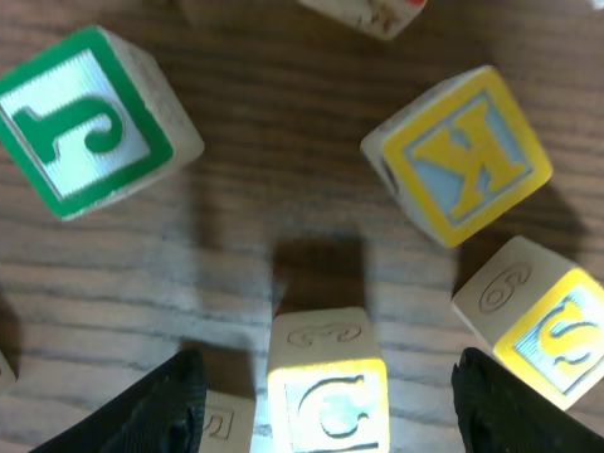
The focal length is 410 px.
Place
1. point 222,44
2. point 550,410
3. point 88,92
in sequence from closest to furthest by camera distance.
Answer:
point 550,410 < point 88,92 < point 222,44

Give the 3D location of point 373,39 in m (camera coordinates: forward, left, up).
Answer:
(0.111, -0.020, 0.051)

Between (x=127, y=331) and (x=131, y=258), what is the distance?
0.024 metres

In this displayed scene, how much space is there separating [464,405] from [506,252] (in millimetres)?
53

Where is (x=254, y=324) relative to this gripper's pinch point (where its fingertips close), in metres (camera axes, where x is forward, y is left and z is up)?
(0.033, 0.019, 0.003)

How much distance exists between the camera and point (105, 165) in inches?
3.44

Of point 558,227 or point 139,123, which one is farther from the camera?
point 558,227

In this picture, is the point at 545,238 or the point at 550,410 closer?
the point at 550,410

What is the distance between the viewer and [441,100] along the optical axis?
8.6 centimetres

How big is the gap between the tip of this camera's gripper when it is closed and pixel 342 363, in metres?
0.006

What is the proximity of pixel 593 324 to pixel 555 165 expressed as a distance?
4.8 centimetres

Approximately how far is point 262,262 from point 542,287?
7.6 centimetres

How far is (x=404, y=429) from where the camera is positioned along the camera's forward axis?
0.138 metres

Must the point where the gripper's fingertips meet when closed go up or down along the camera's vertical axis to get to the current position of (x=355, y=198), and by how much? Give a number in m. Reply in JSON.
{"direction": "up", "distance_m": 0.042}

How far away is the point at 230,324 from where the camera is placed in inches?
5.05

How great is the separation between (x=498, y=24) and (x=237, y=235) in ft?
0.313

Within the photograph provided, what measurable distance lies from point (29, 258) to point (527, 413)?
13.1cm

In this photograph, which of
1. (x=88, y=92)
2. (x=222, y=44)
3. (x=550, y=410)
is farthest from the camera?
(x=222, y=44)

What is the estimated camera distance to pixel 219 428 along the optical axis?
128mm

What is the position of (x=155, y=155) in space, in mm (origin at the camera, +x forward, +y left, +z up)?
(87, 31, 15)

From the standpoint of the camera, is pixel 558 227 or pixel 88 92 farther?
pixel 558 227

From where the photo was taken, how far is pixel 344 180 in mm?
119

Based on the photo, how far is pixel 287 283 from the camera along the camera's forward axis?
12.6 cm

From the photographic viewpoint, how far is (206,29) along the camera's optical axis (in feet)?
0.360

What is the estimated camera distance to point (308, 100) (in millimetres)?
114

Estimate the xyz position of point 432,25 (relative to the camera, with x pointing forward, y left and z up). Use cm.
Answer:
(11.0, -3.6, 5.5)

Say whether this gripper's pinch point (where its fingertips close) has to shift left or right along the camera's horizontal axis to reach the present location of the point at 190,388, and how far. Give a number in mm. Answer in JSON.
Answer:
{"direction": "left", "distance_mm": 29}
